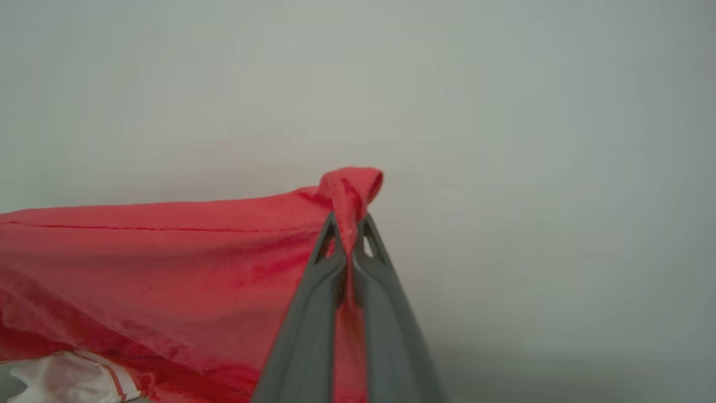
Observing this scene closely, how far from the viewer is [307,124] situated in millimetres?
230

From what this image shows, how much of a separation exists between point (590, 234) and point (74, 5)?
0.443m

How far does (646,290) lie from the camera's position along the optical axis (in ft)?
0.938

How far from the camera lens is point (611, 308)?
0.304 m

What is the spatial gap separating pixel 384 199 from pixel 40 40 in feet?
1.016

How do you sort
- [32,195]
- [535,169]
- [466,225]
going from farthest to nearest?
[32,195] > [466,225] > [535,169]

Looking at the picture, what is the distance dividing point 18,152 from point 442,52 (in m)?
0.426

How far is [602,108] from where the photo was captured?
200 millimetres

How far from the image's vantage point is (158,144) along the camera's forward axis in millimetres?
257

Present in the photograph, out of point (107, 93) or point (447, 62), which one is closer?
point (447, 62)

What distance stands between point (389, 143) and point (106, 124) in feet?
0.820

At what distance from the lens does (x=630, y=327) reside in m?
0.319

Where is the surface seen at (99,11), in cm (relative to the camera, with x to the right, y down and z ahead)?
(-18.7, -13.8, 19.9)

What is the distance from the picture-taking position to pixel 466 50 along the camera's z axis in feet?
0.624

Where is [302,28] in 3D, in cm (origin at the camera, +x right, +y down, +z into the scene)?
(-3.6, -11.3, 19.3)

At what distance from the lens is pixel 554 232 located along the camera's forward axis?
0.856ft

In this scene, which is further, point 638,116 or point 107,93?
point 107,93

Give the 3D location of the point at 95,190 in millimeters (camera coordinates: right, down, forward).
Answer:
(-280, -12, 300)

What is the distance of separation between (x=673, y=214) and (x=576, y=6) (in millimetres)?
188

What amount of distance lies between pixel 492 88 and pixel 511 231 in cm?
12.8

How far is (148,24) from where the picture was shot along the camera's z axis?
0.659 feet

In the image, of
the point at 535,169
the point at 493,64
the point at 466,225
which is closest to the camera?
the point at 493,64
